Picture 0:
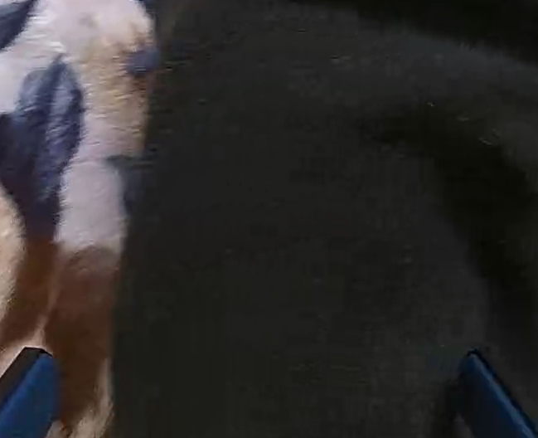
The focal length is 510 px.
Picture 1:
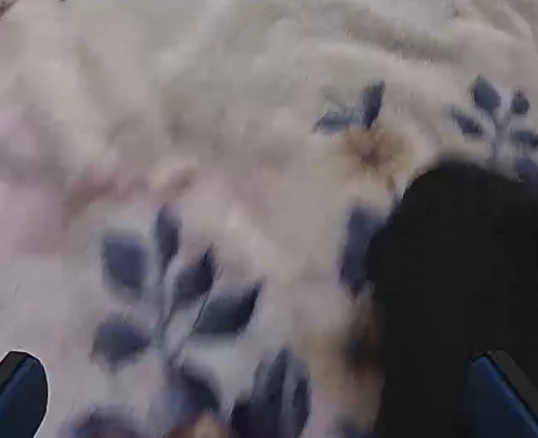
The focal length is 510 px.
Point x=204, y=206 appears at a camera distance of 19.0 centimetres.
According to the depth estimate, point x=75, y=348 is 16.9 centimetres from the camera.
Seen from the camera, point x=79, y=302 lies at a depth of 17.5 centimetres.
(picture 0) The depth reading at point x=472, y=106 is 12.5 centimetres.
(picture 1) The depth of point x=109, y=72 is 21.4 centimetres.
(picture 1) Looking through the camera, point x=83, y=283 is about 17.8 centimetres away.
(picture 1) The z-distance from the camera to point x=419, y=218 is 17.7 centimetres.
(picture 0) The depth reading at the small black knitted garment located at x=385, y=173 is 11.7 centimetres.
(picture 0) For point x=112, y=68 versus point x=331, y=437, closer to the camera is point x=331, y=437.
